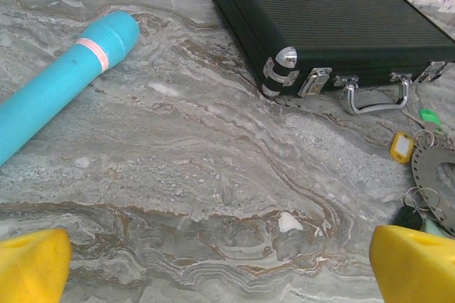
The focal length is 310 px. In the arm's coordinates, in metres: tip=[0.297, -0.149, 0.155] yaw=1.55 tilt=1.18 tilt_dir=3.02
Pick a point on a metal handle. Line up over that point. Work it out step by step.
Metal handle: pixel (349, 82)
Going straight down, the gripper lands: below the picture
Error right in the picture ≈ 0.182 m
Error up in the picture ≈ 0.242 m
Picture right, in the arm's axes = (cos(yaw), sin(yaw)) = (cos(1.55), sin(1.55)) = (0.021, 1.000)
Picture up, in the arm's axes = (-sin(yaw), cos(yaw)) = (-1.000, 0.021)
Move = error right × picture right + error up × picture up = 0.182 × (0.021, 1.000) + 0.242 × (-1.000, 0.021) = (-0.238, 0.187) m
New position = tip + move = (0.297, -0.149) + (-0.238, 0.187) = (0.059, 0.038) m
Distance to move = √((-0.238)² + 0.187²) = 0.303 m
Lined up before the move (within 0.02 m)? 0.303 ≥ 0.02, so no
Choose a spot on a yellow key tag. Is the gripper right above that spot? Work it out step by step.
Yellow key tag: pixel (401, 148)
Going straight down, the gripper lands: below the picture
Error right in the picture ≈ 0.249 m
Error up in the picture ≈ 0.181 m
Picture right, in the arm's axes = (cos(yaw), sin(yaw)) = (cos(1.55), sin(1.55)) = (0.021, 1.000)
Picture up, in the arm's axes = (-sin(yaw), cos(yaw)) = (-1.000, 0.021)
Move = error right × picture right + error up × picture up = 0.249 × (0.021, 1.000) + 0.181 × (-1.000, 0.021) = (-0.176, 0.253) m
New position = tip + move = (0.297, -0.149) + (-0.176, 0.253) = (0.121, 0.104) m
Distance to move = √((-0.176)² + 0.253²) = 0.308 m
Lined up (within 0.02 m)? 0.308 ≥ 0.02, so no
